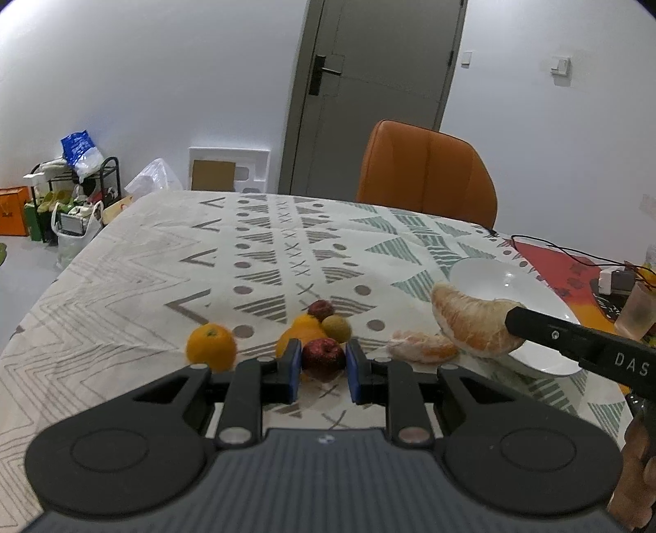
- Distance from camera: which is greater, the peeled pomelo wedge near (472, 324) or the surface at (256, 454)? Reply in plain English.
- Ranking the peeled pomelo wedge near (472, 324) and the surface at (256, 454) by depth, the farther comes out as the peeled pomelo wedge near (472, 324).
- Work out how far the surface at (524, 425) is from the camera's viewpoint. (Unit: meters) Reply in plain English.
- The estimated depth of the surface at (524, 425) from the camera is 0.054 m.
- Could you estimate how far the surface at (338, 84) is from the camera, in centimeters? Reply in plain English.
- Looking through the camera, the surface at (338, 84) is about 144.5 cm away.
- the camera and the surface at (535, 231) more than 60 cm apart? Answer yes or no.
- yes
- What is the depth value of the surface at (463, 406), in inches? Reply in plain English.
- The surface at (463, 406) is at a depth of 2.7 in.
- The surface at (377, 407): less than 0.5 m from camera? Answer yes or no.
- yes
